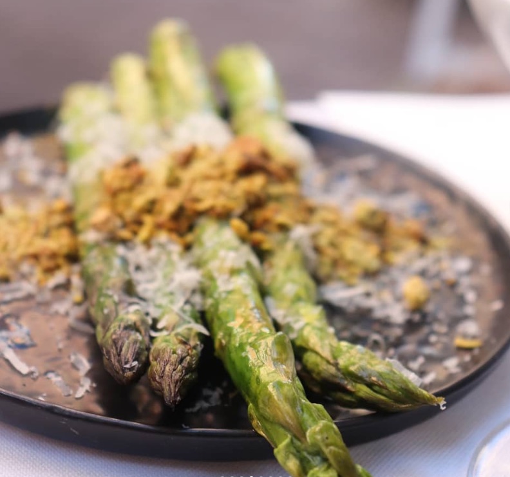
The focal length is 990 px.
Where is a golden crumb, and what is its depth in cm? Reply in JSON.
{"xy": [415, 292], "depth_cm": 36.3}
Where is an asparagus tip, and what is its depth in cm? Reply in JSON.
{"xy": [125, 352], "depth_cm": 30.5}
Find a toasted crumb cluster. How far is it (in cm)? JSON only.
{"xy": [249, 209], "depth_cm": 38.2}
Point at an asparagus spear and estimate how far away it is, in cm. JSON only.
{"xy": [291, 271], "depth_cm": 35.9}
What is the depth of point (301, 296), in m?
0.347
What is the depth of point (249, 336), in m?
0.307
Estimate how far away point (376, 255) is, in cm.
38.8
